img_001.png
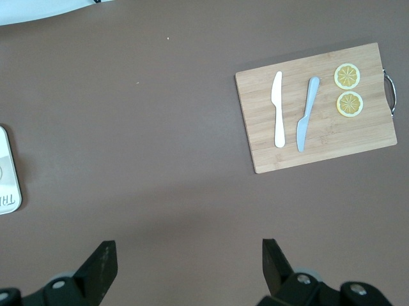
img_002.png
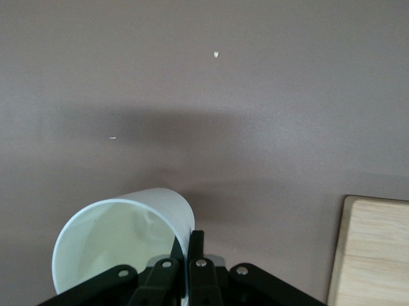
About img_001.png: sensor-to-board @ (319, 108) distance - 57 centimeters.
